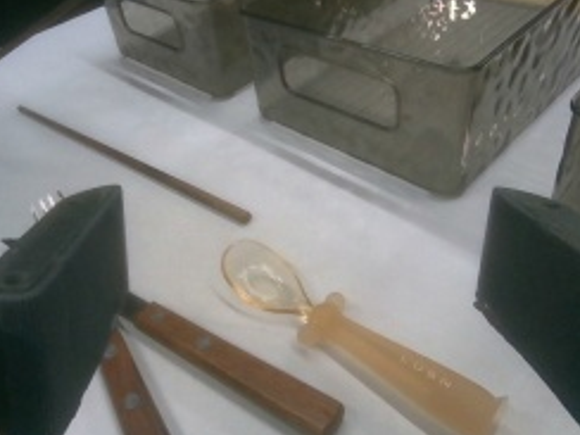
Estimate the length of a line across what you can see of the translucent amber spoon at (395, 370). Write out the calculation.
Physical size ≈ 13.7 cm
Endpoints: (222, 260), (492, 433)
Size in the image = √((492 − 222)² + (433 − 260)²) = 321 px
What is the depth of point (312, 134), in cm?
32.5
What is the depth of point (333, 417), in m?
0.18
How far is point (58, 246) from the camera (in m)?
0.07
